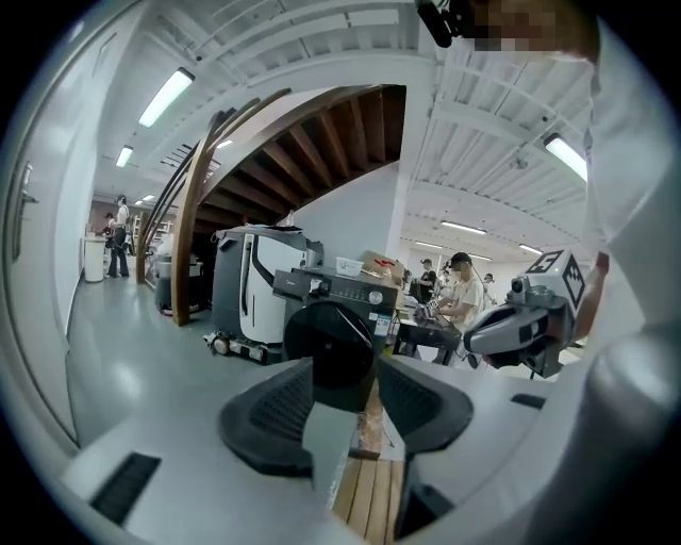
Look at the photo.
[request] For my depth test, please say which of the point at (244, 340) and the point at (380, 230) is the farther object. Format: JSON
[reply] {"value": "point at (380, 230)"}
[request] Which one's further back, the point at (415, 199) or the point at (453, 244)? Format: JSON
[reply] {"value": "point at (453, 244)"}
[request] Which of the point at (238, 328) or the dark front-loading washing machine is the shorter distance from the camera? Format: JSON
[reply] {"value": "dark front-loading washing machine"}
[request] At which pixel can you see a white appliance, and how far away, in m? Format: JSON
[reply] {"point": [255, 282], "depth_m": 1.0}
